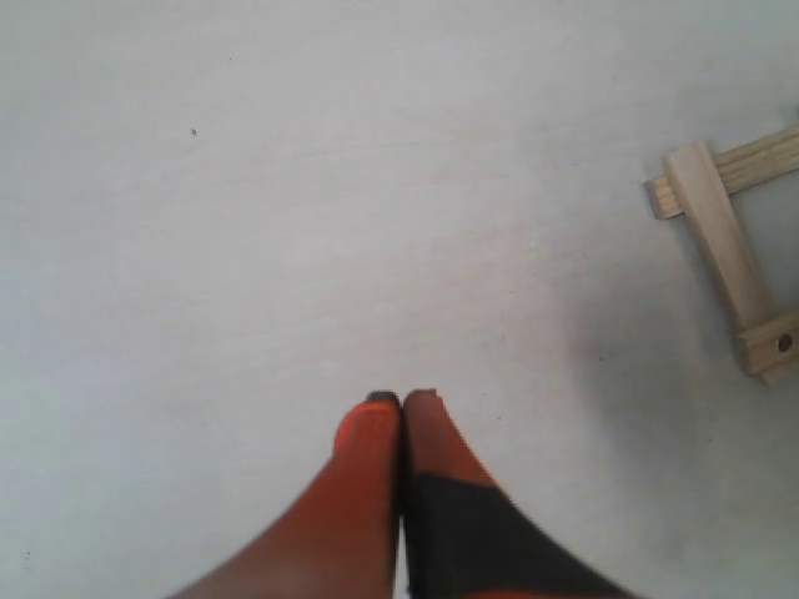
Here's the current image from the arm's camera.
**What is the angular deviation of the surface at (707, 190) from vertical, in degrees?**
84 degrees

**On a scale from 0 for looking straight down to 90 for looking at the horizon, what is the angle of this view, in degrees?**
10 degrees

